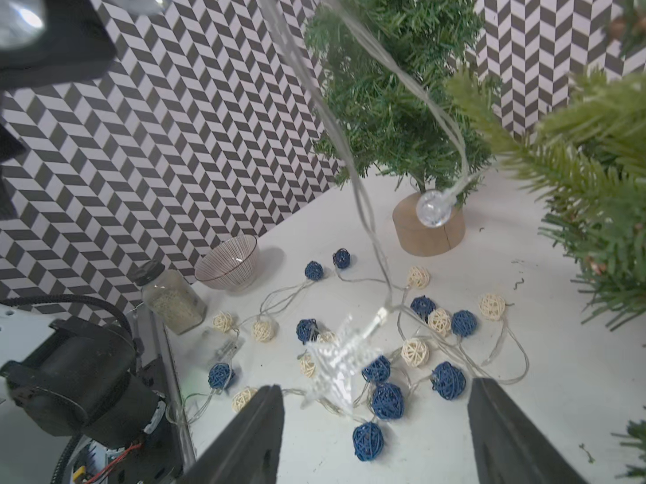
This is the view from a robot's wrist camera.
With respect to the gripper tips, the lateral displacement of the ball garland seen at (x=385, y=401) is 1.6 inches right.
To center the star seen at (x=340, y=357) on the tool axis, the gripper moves 0.1 inches left and 8.0 inches down.
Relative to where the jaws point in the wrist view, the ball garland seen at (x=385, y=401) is 7.3 inches down.
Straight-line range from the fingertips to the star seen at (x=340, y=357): 10.9 inches.
